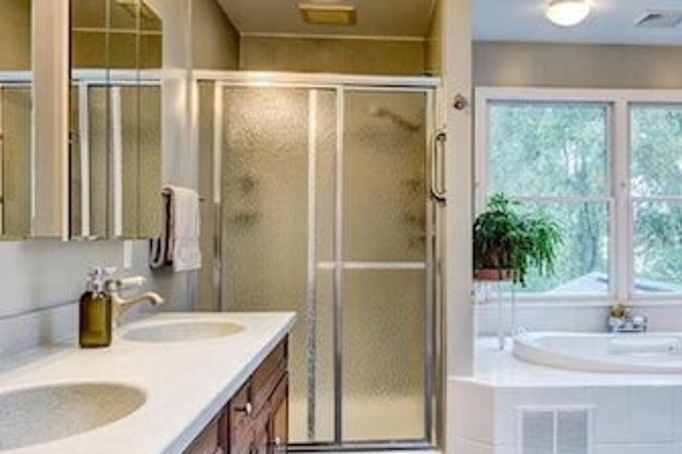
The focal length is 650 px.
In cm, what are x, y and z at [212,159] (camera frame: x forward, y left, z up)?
(325, 60, 33)

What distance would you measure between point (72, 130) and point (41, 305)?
474 millimetres

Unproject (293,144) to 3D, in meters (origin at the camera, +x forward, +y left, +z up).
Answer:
(3.23, 0.22, 0.40)

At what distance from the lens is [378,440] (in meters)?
3.21

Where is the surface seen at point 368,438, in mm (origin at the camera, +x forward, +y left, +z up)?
(3217, -147, -1042)

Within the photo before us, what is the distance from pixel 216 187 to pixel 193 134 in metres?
0.27

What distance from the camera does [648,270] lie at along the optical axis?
4.14 meters

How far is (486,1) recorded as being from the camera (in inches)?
135

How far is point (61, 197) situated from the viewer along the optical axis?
72.3 inches

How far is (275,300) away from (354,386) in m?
0.57

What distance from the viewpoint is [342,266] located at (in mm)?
3213

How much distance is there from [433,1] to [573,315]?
2166mm

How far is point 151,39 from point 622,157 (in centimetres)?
303

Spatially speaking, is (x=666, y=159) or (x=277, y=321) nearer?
(x=277, y=321)

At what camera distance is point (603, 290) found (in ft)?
13.6

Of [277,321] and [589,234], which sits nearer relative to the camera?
[277,321]

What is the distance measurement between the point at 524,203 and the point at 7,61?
10.7 ft

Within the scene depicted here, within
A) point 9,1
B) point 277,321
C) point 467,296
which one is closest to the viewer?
point 9,1

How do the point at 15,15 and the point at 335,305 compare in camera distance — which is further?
the point at 335,305

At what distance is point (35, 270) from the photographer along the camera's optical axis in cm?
182

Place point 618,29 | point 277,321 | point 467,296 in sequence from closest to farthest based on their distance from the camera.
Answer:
point 277,321 → point 467,296 → point 618,29

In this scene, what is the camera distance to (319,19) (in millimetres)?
3875

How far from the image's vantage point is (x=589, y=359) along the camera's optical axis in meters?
2.99
